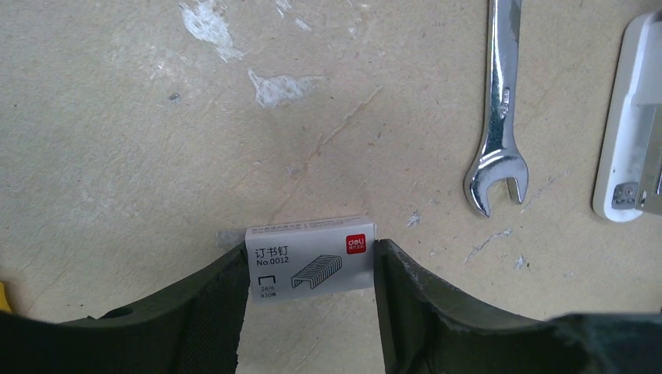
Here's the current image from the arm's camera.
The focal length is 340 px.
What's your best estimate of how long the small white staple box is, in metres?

0.051m

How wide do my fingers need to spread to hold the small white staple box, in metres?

0.031m

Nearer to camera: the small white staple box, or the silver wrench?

the small white staple box

